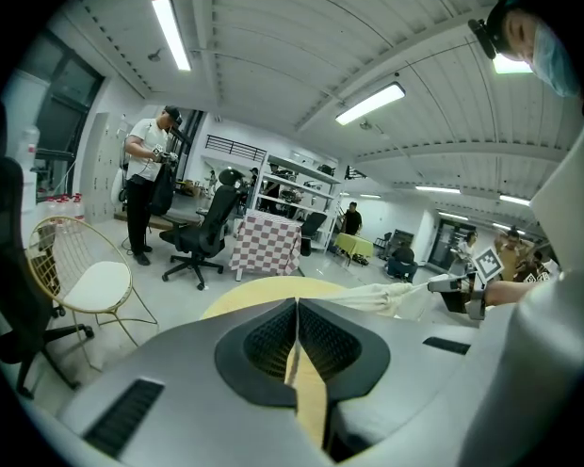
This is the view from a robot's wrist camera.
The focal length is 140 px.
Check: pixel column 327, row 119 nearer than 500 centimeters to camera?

yes

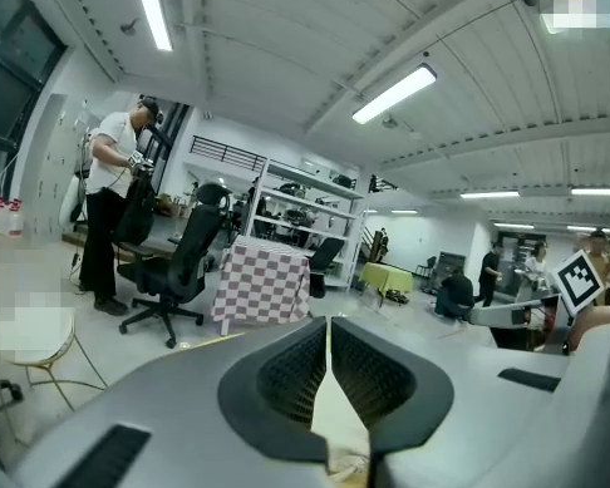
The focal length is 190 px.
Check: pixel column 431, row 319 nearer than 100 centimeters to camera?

no

